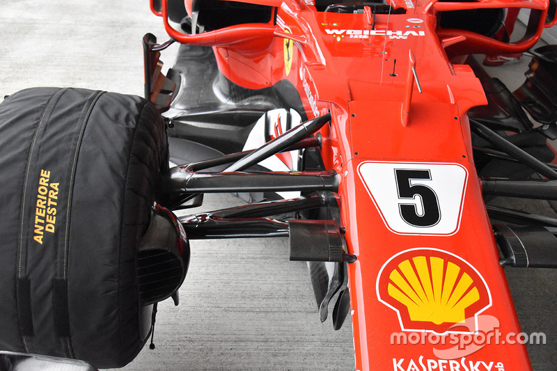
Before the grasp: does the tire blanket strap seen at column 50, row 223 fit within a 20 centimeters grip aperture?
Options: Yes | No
Yes
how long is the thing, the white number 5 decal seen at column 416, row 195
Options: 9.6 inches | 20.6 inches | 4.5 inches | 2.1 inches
9.6 inches
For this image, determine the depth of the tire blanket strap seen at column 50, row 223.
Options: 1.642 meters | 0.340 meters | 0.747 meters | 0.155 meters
1.642 meters
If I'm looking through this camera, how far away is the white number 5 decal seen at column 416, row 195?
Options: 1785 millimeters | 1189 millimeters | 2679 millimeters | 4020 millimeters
1785 millimeters
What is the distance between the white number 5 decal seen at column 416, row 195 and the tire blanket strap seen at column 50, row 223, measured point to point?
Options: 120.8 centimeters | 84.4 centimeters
84.4 centimeters
